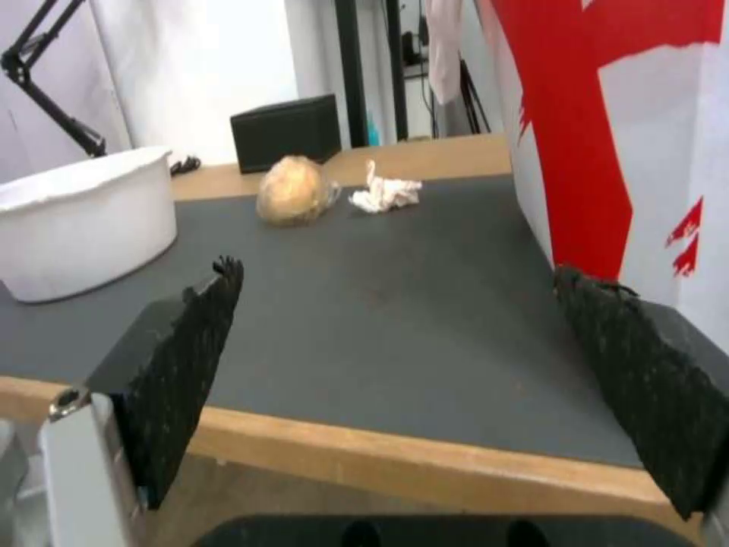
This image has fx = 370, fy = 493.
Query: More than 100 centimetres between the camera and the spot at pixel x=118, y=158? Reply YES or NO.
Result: NO.
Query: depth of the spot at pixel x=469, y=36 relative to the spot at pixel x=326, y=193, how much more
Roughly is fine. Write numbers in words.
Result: Two hundred thirteen centimetres.
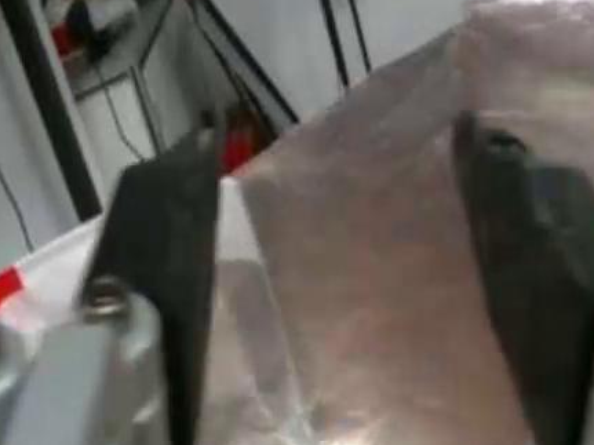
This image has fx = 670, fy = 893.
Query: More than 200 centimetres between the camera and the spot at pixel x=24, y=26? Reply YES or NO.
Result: NO.
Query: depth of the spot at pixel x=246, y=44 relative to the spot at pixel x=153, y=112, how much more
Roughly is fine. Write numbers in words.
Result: Eighty-seven centimetres.
